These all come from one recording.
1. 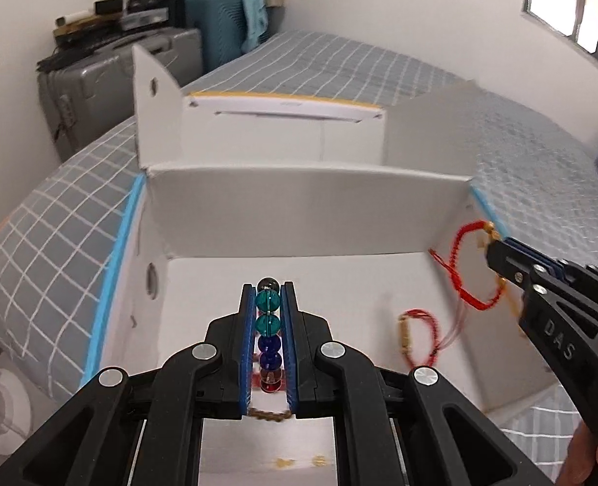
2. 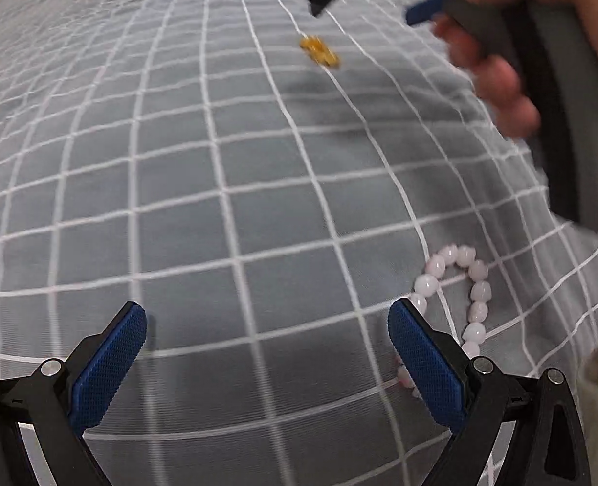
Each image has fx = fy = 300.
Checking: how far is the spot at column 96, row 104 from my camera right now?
0.171 meters
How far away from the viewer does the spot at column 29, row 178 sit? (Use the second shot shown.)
0.135 meters
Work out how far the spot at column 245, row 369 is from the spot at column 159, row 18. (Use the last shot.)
0.386 meters
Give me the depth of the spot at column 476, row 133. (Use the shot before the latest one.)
0.275 meters
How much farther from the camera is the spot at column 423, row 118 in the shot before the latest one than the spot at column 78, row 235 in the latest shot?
0.246 meters
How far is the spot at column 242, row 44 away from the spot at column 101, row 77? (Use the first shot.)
0.571 meters
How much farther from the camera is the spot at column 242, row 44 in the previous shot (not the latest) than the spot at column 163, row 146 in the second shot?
0.707 meters
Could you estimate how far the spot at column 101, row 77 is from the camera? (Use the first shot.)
0.464 meters
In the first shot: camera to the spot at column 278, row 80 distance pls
0.743 meters
